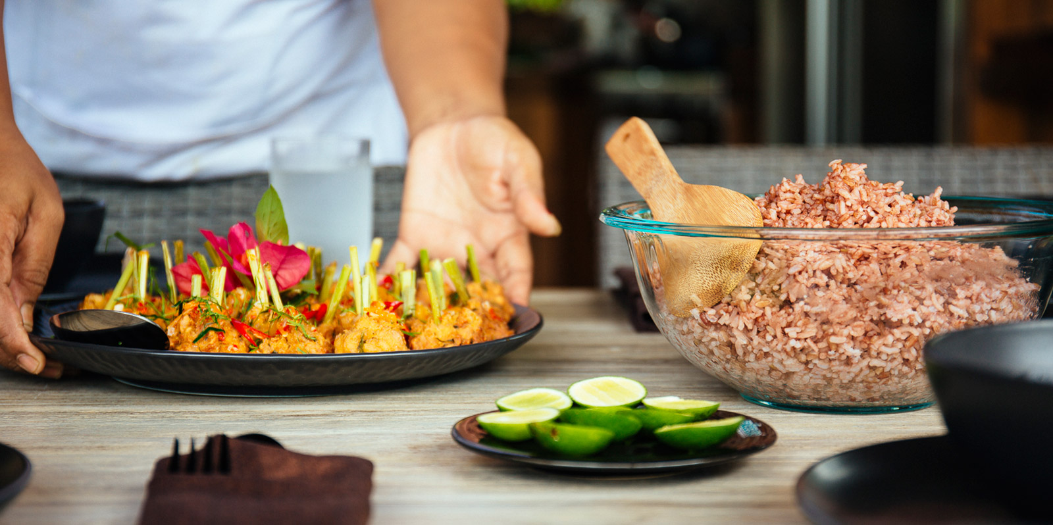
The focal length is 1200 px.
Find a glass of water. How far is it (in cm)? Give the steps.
Position in the image: (326, 193)
Edges: (303, 137), (350, 259)
Size in the image = √((350 - 303)² + (259 - 137)²) = 131 px
Real size ≈ 11.2 cm
Depth = focal length · real size / size in the image = 1200 · 11.2 / 131 = 102.6 cm
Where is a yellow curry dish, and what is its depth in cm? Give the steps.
Position in the image: (305, 297)
Edges: (89, 293), (513, 309)
Size in the image = √((513 - 89)² + (309 - 293)²) = 424 px
Real size ≈ 26.7 cm
Depth = focal length · real size / size in the image = 1200 · 26.7 / 424 = 75.6 cm
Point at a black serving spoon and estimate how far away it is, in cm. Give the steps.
Position in the image: (108, 329)
Edges: (50, 321), (168, 337)
Size in the image = √((168 - 50)² + (337 - 321)²) = 119 px
Real size ≈ 7.0 cm
Depth = focal length · real size / size in the image = 1200 · 7.0 / 119 = 70.6 cm
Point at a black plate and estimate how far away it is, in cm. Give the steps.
Position in the image: (282, 365)
Edges: (47, 352), (539, 327)
Size in the image = √((539 - 47)² + (352 - 327)²) = 493 px
Real size ≈ 28.4 cm
Depth = focal length · real size / size in the image = 1200 · 28.4 / 493 = 69.1 cm
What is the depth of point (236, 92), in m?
1.245
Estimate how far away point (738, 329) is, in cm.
65.4
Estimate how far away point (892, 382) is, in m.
0.646
